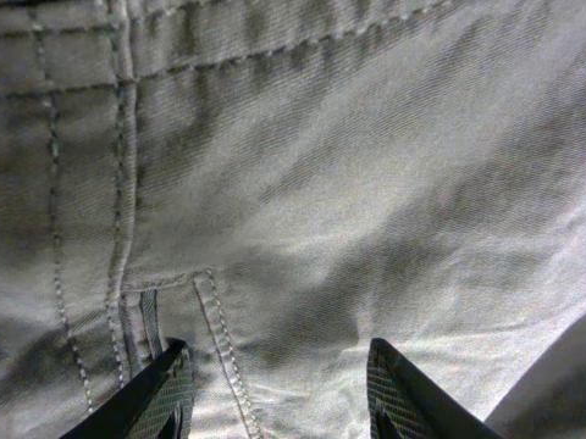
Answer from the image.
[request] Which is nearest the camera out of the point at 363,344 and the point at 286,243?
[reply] The point at 286,243.
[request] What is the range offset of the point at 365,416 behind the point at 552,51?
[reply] 47 mm.
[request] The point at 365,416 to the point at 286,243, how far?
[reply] 81 mm.
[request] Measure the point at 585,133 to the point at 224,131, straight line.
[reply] 94 mm.
